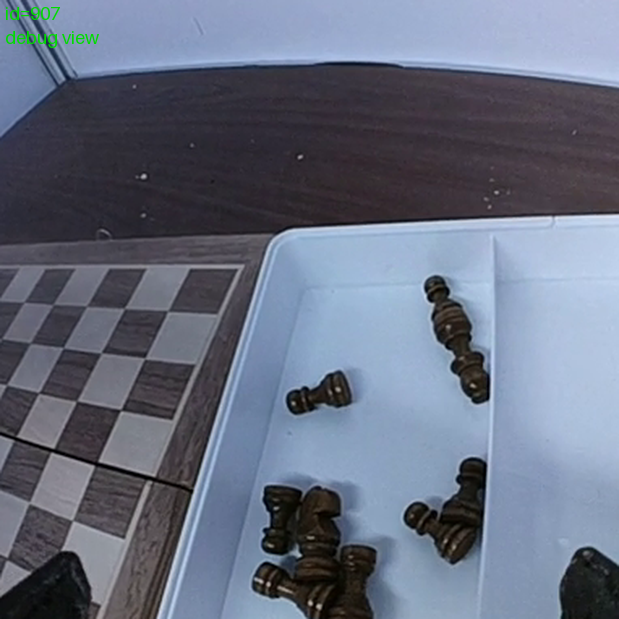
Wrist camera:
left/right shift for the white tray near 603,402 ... right: 11.6 cm
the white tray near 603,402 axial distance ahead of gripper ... 10.8 cm
